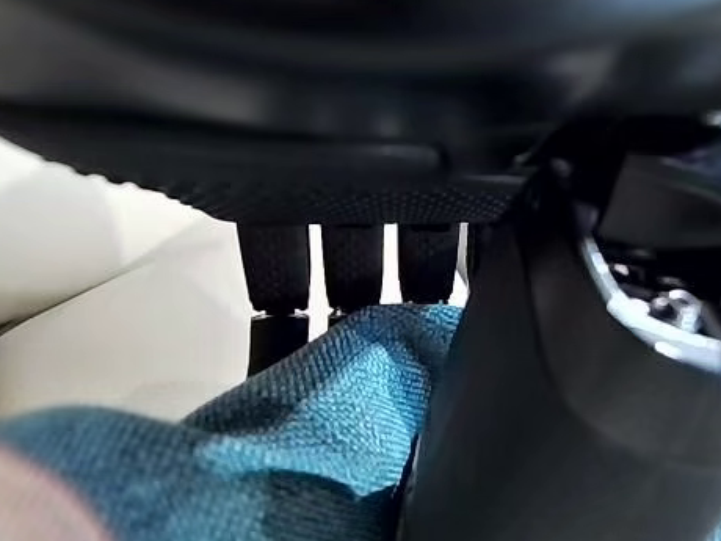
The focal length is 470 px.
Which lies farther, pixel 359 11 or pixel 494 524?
pixel 494 524

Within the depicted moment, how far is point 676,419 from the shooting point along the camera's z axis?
0.179ft

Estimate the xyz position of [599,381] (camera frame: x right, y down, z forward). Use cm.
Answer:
(3.0, 1.4, 5.7)

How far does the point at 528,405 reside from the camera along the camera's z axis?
0.065 metres

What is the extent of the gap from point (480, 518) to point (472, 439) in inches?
0.50

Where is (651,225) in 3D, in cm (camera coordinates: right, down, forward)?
(3.9, -0.6, 6.0)

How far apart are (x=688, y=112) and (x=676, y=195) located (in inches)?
0.40

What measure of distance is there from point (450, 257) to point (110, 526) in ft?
0.293

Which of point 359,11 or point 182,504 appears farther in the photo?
point 182,504

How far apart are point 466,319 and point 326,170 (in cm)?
3.2

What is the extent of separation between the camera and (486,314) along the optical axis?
0.071 metres

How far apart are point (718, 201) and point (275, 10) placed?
0.190 ft

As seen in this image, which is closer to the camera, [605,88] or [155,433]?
[605,88]

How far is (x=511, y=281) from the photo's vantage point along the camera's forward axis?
0.066 meters

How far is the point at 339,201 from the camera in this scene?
0.082 metres

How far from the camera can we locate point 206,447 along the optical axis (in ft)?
0.300

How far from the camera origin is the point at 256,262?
128 millimetres

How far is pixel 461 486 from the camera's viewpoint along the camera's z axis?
0.076 m

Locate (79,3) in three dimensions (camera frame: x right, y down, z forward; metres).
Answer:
(-0.029, -0.027, 0.052)

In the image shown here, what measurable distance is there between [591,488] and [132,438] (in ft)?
0.257

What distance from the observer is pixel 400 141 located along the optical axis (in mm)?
63
